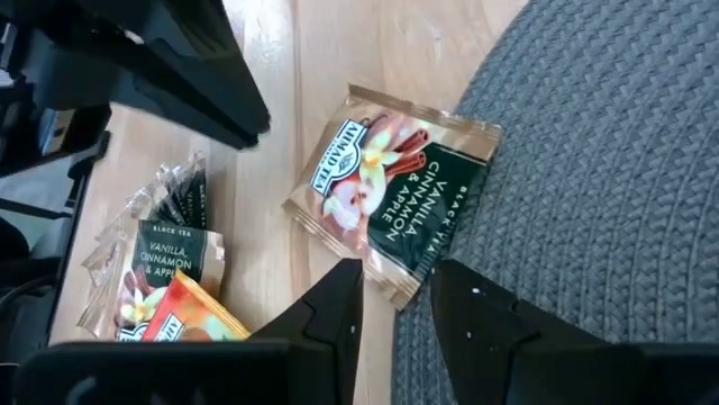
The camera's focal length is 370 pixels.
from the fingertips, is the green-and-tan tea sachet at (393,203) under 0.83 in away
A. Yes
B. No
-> B. No
